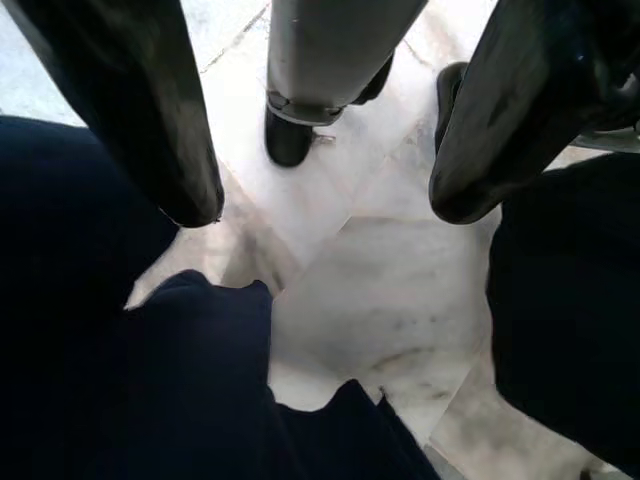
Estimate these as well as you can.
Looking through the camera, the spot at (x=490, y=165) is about 0.073 m away.
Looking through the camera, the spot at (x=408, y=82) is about 0.592 m away.
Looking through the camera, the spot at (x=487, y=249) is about 0.632 m away.
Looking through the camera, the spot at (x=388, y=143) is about 0.596 m away.
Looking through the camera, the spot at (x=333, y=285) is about 0.600 m away.
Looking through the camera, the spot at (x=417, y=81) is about 0.593 m away.
